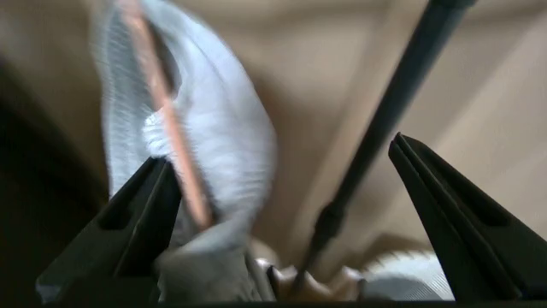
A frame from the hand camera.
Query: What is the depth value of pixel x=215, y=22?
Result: 33.3 cm, roughly.
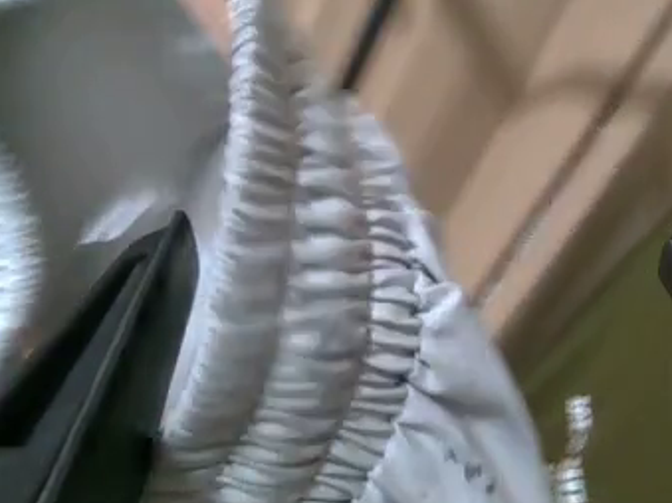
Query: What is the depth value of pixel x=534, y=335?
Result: 67.0 cm, roughly.
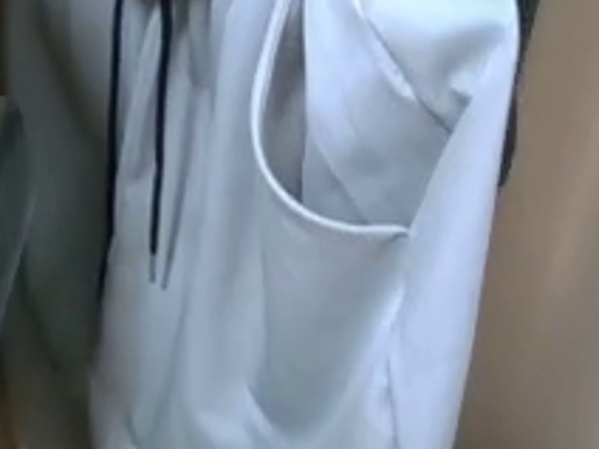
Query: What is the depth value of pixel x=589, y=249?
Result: 79.1 cm, roughly.
